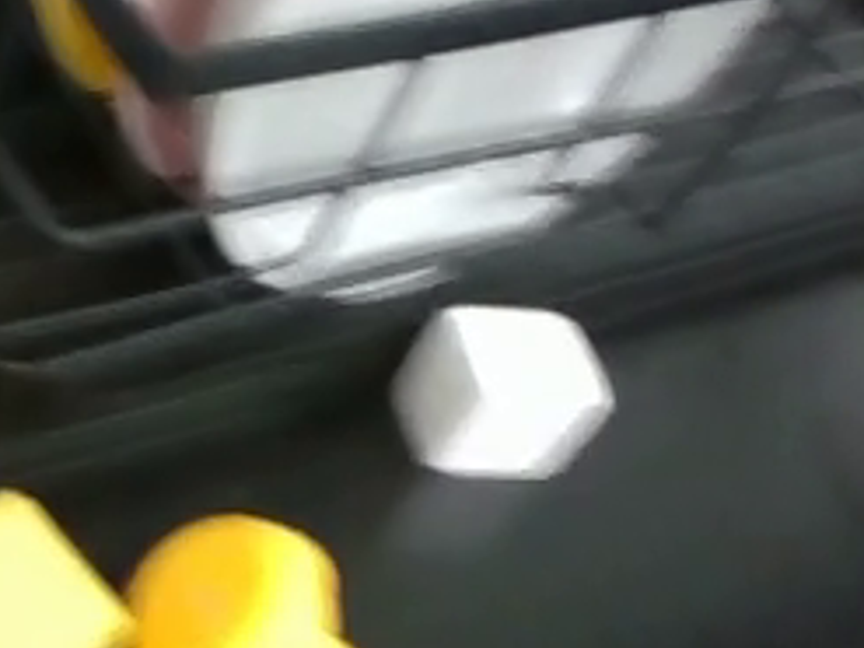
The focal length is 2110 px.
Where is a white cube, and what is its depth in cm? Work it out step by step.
Location: (501, 390)
Endpoints: (499, 475), (508, 310)
Span in pixels = sqrt((508 - 499)**2 + (475 - 310)**2) = 165 px
True span ~ 4.2 cm
Depth = focal length * true span / span in pixels = 2110 * 4.2 / 165 = 53.7 cm
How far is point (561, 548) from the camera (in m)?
0.534
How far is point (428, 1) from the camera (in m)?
0.498
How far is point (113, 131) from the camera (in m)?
0.544
